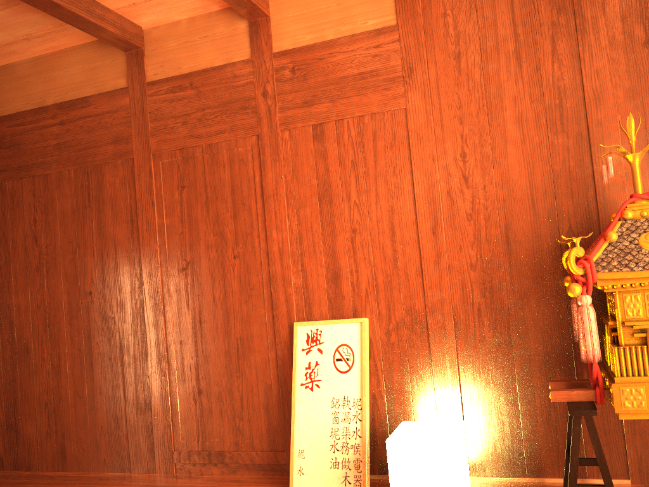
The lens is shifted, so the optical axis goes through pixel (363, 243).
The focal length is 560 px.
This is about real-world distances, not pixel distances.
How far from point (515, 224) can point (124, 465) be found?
8.36 feet

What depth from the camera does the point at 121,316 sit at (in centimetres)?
323

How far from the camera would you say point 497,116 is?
261cm

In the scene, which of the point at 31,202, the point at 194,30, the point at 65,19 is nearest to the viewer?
the point at 65,19

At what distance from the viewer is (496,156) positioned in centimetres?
261

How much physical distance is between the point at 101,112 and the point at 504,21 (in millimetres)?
2324

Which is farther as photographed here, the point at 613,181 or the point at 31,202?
the point at 31,202

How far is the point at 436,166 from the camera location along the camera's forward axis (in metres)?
2.68

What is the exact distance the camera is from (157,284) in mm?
3150

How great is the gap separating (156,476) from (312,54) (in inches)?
95.6

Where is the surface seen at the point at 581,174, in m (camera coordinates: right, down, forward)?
(0.97, -0.31, 2.49)

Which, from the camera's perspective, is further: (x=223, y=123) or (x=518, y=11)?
(x=223, y=123)

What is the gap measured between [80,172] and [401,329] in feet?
7.05

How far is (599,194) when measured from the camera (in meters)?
2.46

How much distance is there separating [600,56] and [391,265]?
133 cm

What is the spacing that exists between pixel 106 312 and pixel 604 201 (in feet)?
9.00

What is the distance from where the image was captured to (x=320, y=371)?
9.02ft

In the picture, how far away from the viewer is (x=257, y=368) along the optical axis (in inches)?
117

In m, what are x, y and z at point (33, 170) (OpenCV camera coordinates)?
(-2.04, -0.45, 3.45)

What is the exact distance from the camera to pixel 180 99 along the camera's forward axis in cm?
314

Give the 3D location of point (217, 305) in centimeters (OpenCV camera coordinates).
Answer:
(-79, 34, 304)

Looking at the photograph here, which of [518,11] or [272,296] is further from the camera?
[272,296]

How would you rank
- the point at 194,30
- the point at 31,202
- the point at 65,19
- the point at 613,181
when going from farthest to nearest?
the point at 31,202, the point at 194,30, the point at 65,19, the point at 613,181
